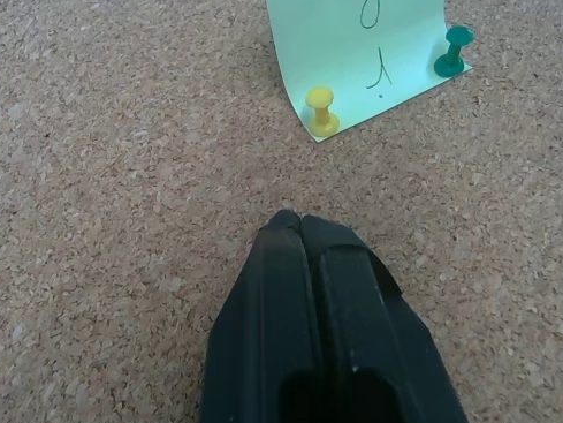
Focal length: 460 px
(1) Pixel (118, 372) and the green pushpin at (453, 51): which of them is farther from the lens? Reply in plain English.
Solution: Given pixel (118, 372) and the green pushpin at (453, 51), the farther one from the lens is the green pushpin at (453, 51).
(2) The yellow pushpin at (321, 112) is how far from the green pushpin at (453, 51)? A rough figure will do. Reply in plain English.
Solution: Measured point to point, the green pushpin at (453, 51) and the yellow pushpin at (321, 112) are 4 centimetres apart.
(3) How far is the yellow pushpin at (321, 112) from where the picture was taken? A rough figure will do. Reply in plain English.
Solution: From the viewpoint of this photo, the yellow pushpin at (321, 112) is 11 centimetres away.
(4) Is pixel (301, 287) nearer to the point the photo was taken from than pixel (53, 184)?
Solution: Yes
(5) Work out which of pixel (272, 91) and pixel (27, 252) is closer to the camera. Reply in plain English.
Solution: When pixel (272, 91) and pixel (27, 252) are compared by distance to the camera, the closer is pixel (27, 252).
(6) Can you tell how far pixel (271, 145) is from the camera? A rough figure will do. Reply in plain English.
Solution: The camera is separated from pixel (271, 145) by 12 centimetres.
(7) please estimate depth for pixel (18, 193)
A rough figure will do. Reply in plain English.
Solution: The distance between the camera and pixel (18, 193) comes out to 12 centimetres.
